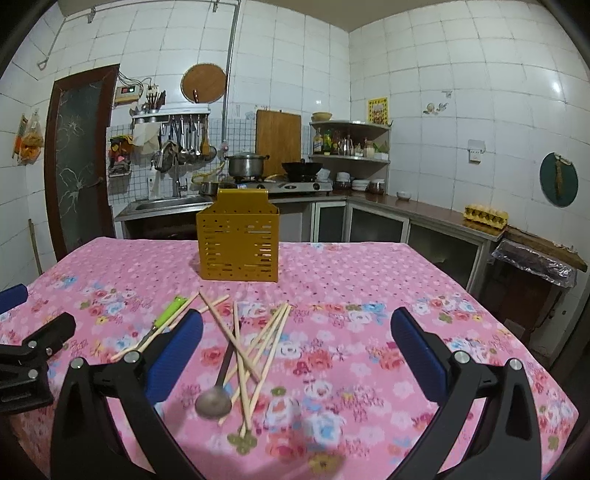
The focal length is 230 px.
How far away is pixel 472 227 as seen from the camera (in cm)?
90.6

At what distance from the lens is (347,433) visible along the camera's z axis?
0.151m

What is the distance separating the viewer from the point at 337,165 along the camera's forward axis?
208.6 centimetres

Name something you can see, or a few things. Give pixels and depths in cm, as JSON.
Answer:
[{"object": "pot", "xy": [247, 166], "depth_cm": 138.6}, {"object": "pink floral tablecloth", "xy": [368, 280], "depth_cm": 44.3}, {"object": "yellow slotted utensil holder", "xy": [239, 245], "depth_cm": 40.0}, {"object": "corner shelf", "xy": [350, 142], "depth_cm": 182.4}, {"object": "green-handled fork", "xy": [170, 309], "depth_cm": 29.9}, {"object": "dark metal spoon", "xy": [218, 387], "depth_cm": 19.0}]

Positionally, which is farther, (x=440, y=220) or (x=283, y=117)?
(x=283, y=117)

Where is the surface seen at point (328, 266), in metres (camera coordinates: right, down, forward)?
(0.071, 0.053, 0.494)

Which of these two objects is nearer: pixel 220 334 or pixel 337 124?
pixel 220 334

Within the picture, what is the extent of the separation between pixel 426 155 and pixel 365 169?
0.676 metres

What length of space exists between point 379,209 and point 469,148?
0.884 metres

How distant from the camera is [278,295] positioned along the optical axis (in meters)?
0.379

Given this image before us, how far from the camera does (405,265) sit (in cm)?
51.1

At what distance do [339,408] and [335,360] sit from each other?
0.069m

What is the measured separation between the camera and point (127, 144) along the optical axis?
1.131 metres

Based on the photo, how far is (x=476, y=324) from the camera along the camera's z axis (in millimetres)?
280

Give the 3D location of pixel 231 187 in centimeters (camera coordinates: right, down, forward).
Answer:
(-40.7, -35.3, 137.7)

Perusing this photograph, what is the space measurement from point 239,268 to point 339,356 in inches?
9.70

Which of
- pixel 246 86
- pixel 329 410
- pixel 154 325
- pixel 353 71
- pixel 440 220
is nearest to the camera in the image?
pixel 329 410

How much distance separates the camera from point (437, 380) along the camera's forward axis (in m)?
0.057
